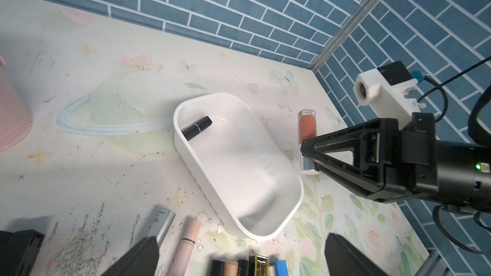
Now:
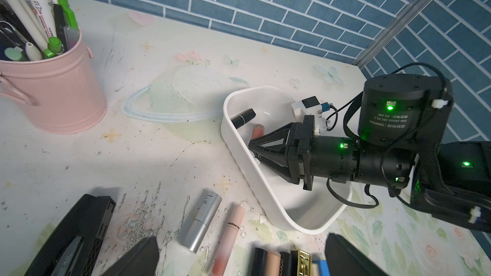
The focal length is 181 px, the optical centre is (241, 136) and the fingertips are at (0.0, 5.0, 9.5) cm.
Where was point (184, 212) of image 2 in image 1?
[133, 233]
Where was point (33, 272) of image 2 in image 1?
out of view
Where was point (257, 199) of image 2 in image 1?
[214, 209]
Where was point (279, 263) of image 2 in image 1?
[237, 271]
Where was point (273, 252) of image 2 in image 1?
[230, 262]
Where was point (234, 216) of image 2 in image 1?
[189, 230]
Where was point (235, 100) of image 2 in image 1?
[187, 109]
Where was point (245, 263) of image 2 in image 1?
out of view
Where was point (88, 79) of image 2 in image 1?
[2, 89]
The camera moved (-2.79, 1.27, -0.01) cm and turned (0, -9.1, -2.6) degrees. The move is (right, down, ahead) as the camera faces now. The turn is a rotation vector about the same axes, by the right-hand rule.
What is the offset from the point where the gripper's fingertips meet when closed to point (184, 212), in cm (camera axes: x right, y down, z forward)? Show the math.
Same point in image 1: (133, 233)
Lens distortion: small
Without the rotation = (133, 233) rotated by (0, 9.1, 2.6) degrees = (165, 222)
Parallax in x = 165 - 184 = -19 px
Pixels from centre = 165 - 241 = -76 px
Depth = (focal length * move right - pixels from centre * move ahead) / parallax = (181 * (-2.79) - (-76) * (-0.01)) / (-19) = (-504.99 - 0.76) / (-19) = -505.75 / (-19) = 26.6 cm
Right of the camera ~ -8.3 cm
Down from the camera ~ 10.5 cm
Offset = (right, down, depth) - fingertips = (-8.3, 10.5, 26.6) - (0.0, 5.0, 9.5) = (-8.3, 5.5, 17.1) cm
Between the fingers? no
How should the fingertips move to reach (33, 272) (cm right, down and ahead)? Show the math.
Same point in image 1: out of view, so can't triangulate
Depth ~ 16.7 cm
Right of the camera ~ -19.4 cm
Down from the camera ~ 11.9 cm
Offset = (right, down, depth) - fingertips = (-19.4, 11.9, 16.7) - (0.0, 5.0, 9.5) = (-19.4, 6.9, 7.2) cm
Between the fingers? no
